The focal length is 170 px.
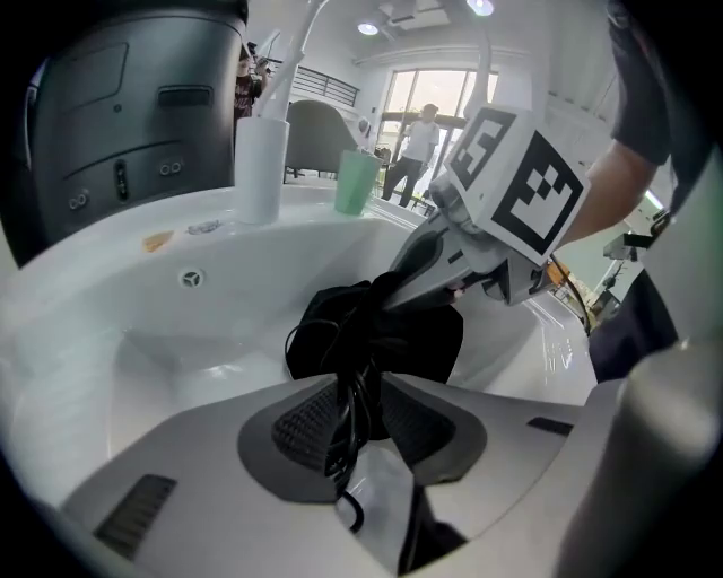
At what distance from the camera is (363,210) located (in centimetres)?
27.3

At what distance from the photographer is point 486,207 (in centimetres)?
6.8

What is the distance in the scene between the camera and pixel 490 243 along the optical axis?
9.1cm

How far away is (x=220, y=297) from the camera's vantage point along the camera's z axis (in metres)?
0.159

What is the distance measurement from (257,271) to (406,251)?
17.1 cm

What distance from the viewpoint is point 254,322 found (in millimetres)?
205

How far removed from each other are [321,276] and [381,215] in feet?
0.520

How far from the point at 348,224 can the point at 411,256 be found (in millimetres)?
123

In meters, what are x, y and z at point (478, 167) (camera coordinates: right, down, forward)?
(0.068, -0.071, 0.073)

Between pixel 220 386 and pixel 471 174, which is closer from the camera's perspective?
pixel 471 174

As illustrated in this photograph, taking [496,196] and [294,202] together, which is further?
[294,202]

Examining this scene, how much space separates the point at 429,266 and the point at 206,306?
231mm

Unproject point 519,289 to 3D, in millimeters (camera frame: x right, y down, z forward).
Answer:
(117, -1, 99)

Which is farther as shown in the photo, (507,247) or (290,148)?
(290,148)

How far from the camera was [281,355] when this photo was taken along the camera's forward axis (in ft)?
0.706

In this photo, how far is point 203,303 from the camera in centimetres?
14.6

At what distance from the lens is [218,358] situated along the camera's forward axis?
0.172m

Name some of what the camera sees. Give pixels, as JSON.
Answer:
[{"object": "black bag", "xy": [395, 338]}]
